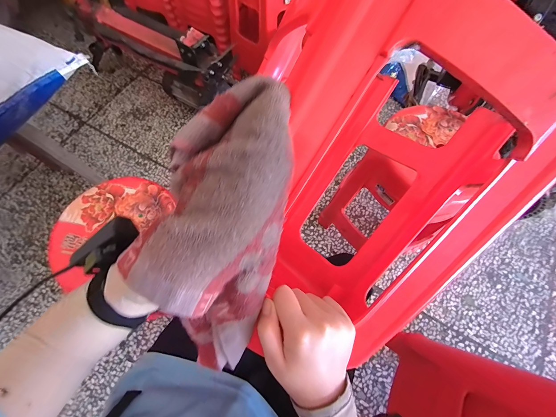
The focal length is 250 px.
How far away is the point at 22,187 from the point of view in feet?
3.95

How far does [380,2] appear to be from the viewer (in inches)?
7.61

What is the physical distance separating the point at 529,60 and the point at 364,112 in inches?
15.56

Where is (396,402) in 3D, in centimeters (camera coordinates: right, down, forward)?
(32.1, 52.5, 67.9)

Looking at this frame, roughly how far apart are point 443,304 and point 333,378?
1032mm

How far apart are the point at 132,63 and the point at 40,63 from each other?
1.05 meters

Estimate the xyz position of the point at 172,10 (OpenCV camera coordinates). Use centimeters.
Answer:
(-60.6, -113.2, 143.6)

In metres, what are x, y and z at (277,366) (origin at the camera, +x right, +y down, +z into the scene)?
(0.000, 0.145, 0.230)

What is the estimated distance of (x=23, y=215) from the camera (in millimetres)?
1156

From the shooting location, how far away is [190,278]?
199mm

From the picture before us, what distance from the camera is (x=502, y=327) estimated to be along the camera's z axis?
3.282 ft

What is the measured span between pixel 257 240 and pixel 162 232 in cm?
7.7

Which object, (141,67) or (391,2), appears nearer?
(391,2)

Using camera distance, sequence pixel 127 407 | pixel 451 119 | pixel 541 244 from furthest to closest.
pixel 541 244
pixel 451 119
pixel 127 407

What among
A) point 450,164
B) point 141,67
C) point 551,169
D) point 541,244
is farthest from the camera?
point 141,67

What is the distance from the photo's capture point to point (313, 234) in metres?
1.14

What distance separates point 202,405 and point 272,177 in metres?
0.34

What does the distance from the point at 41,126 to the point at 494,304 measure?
2321 mm

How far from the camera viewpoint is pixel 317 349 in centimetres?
22.7

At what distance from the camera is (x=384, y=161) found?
68.8cm

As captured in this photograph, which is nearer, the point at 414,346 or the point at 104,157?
the point at 414,346

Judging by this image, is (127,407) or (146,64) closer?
(127,407)

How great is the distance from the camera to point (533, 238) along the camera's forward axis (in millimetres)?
1145
